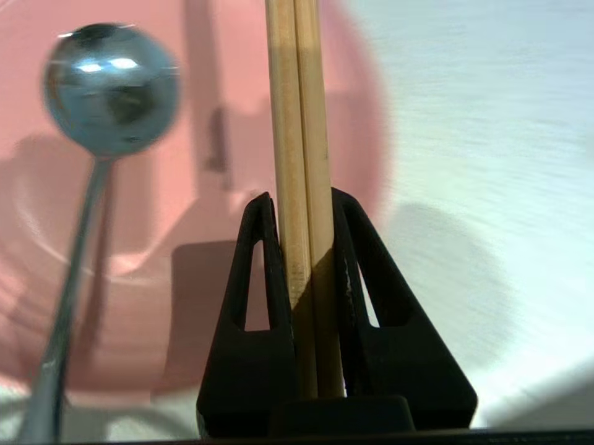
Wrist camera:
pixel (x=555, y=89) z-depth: 241 mm.
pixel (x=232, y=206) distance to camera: 176 mm.
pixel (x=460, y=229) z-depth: 224 mm.
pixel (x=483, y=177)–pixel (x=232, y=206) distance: 141 mm.
